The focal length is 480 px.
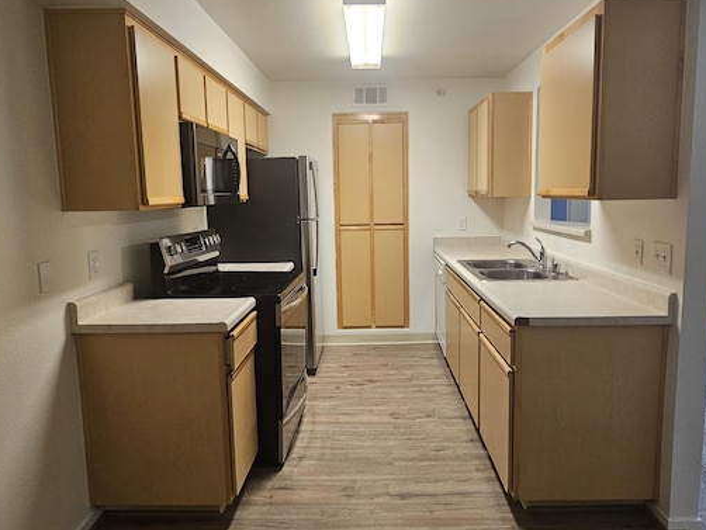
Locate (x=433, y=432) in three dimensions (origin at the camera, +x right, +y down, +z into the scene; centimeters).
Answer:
(50, 102, 294)

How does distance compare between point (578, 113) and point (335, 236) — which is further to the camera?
point (335, 236)

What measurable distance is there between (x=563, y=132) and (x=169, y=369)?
6.79 feet

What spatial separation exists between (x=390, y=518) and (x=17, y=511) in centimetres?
145

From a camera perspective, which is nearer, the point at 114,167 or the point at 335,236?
the point at 114,167

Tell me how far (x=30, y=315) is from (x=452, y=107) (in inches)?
148

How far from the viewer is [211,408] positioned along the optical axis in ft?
6.83

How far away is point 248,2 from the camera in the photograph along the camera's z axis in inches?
101

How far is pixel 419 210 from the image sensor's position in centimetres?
455

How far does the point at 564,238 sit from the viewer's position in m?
3.07

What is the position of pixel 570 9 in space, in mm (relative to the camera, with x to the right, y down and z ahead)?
(1279, -1507, 2728)

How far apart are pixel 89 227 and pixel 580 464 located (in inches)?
94.8

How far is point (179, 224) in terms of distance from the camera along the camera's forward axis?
310cm

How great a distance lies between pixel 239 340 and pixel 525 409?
1300 millimetres

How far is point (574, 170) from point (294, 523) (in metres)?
2.01

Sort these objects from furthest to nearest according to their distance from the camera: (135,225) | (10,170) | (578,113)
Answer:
(135,225) → (578,113) → (10,170)

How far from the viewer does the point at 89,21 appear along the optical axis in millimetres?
1894

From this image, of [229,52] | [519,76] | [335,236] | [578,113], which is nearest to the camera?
[578,113]

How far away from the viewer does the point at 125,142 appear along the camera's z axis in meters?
1.94

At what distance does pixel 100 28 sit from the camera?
190cm

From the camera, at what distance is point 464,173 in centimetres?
449

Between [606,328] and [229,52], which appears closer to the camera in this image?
[606,328]

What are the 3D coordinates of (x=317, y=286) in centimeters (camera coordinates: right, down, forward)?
(-32, 18, 426)
